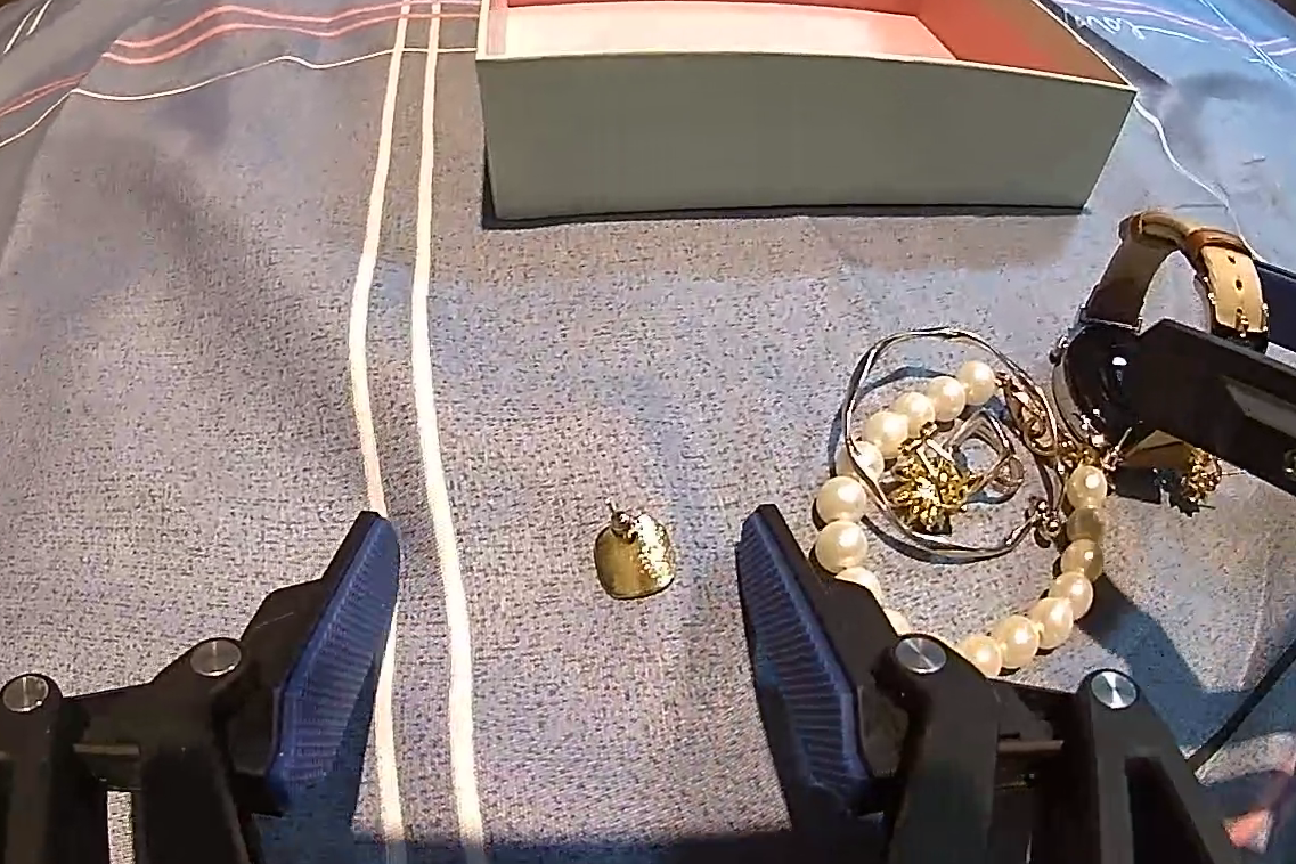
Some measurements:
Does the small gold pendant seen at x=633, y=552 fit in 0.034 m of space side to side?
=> yep
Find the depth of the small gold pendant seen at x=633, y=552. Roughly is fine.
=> 12 cm or so.
